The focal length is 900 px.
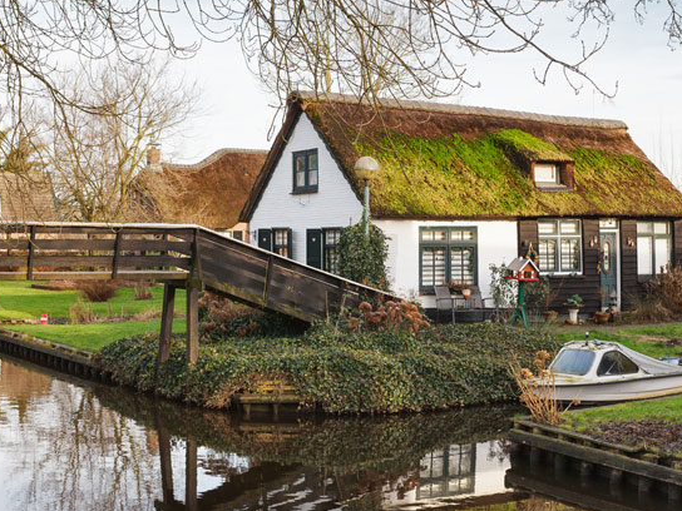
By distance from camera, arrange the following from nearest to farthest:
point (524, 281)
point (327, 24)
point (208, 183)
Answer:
point (327, 24), point (524, 281), point (208, 183)

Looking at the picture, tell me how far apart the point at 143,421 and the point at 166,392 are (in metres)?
1.64

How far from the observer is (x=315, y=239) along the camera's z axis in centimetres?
2686

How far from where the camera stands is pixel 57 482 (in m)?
12.7

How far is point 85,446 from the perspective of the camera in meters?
15.1

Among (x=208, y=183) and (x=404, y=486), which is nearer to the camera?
(x=404, y=486)

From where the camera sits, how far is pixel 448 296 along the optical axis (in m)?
25.1

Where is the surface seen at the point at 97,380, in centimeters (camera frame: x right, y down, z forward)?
(-606, 310, 2223)

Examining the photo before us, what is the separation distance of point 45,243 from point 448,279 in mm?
12453

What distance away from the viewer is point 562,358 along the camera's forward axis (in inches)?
674

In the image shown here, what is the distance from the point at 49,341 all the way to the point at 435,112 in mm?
13747

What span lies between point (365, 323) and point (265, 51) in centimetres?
1351

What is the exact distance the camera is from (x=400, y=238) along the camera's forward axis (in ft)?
81.6

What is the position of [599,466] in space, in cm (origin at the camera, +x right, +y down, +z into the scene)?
(360, 294, 1264)

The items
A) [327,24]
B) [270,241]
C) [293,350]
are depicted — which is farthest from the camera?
[270,241]

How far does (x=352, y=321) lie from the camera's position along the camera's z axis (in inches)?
768

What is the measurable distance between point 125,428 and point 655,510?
9.42 meters

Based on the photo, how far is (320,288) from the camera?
2029 cm

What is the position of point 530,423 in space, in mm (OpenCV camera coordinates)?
(2940, 2610, 14028)

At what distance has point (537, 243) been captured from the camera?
2694 centimetres

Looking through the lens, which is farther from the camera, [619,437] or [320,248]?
[320,248]

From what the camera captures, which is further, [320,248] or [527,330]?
[320,248]

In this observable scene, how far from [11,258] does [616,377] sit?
11432 mm
